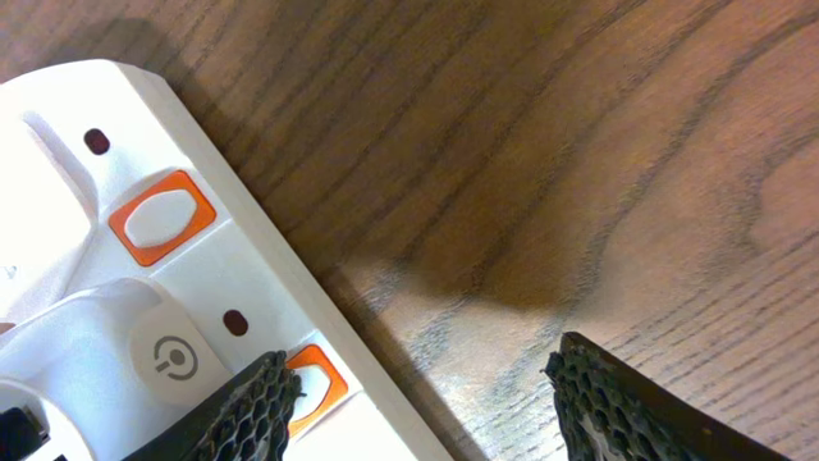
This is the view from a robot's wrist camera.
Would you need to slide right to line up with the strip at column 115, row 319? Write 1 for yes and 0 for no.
0
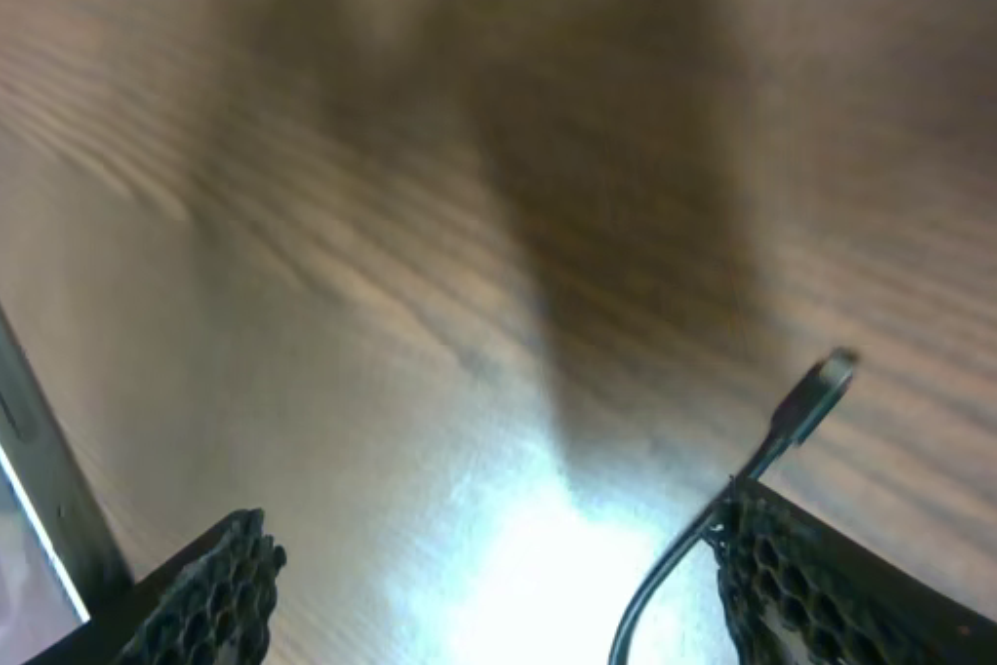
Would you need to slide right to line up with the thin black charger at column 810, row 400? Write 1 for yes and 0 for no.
1
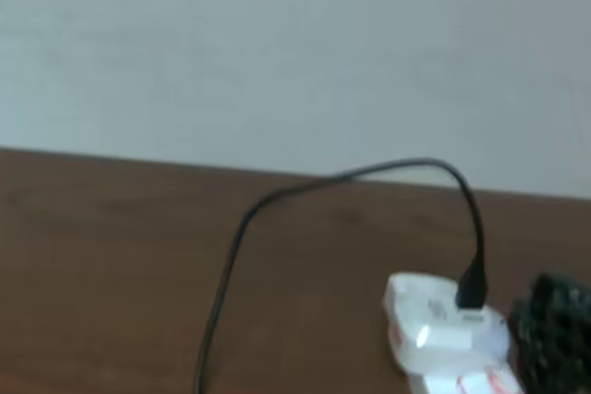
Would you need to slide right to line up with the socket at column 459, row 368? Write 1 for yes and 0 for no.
1
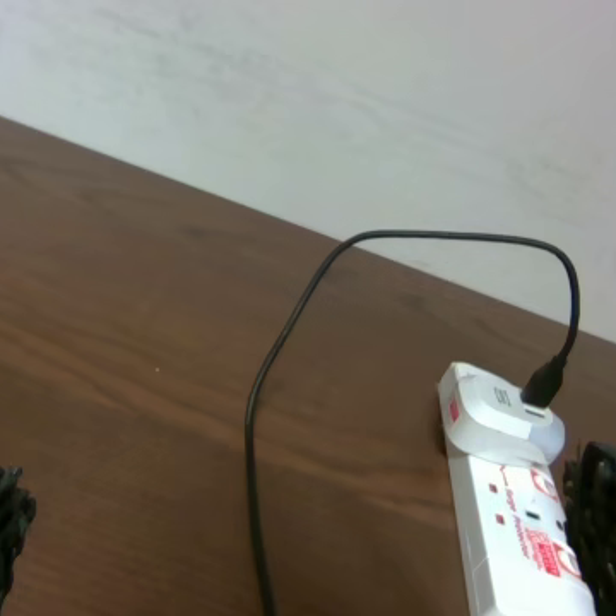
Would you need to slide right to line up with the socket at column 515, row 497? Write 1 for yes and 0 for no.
1
